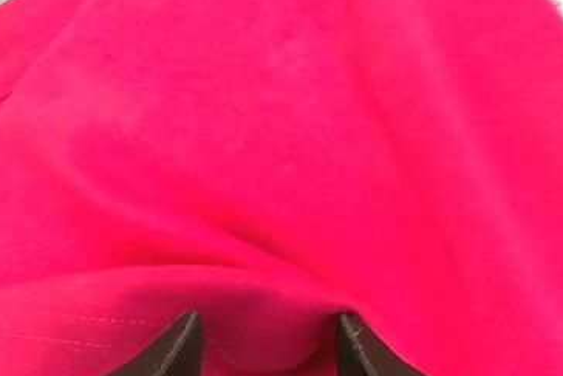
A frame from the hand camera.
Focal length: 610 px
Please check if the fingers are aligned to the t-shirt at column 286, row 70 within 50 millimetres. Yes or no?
Yes

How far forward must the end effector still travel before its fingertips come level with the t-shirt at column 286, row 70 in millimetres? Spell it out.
Seventy millimetres

